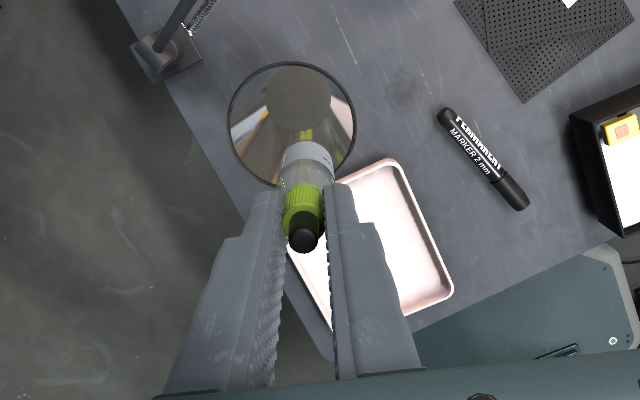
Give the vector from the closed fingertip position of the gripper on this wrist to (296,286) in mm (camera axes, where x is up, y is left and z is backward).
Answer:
(-79, 17, -276)

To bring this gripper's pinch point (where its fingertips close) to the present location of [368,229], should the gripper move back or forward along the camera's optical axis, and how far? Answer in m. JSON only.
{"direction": "back", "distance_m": 0.053}

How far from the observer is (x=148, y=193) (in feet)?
4.066

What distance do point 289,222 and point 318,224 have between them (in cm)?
1.1

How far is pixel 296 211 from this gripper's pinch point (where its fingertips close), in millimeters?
16

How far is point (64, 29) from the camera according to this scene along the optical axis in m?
1.106

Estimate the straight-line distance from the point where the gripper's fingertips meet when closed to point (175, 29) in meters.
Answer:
0.188

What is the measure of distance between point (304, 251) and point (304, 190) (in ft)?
0.112

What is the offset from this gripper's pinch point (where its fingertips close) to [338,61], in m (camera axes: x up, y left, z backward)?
(0.122, -0.022, -0.204)

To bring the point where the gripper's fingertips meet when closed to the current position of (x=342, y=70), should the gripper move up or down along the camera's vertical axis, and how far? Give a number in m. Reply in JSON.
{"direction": "up", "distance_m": 0.115}

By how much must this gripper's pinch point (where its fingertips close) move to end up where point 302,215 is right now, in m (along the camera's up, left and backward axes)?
(0.000, 0.000, 0.021)

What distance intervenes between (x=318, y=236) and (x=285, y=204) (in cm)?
2.8

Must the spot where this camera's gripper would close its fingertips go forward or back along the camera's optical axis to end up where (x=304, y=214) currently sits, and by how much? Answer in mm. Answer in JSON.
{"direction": "back", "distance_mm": 20}

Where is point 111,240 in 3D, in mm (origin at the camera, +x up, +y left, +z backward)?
(-105, 542, -1282)

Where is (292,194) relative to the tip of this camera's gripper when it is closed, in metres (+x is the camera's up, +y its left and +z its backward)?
(0.008, 0.005, 0.002)

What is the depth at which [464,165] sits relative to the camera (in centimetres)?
44.4

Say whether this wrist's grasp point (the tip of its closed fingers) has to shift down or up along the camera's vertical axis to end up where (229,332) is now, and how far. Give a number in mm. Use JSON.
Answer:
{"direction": "down", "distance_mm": 24}

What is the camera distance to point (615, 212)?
0.419 m

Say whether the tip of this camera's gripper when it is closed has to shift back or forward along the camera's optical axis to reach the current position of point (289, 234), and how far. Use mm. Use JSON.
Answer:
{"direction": "back", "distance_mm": 28}

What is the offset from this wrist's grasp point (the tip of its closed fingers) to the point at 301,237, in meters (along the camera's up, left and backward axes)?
(-0.008, 0.000, 0.030)
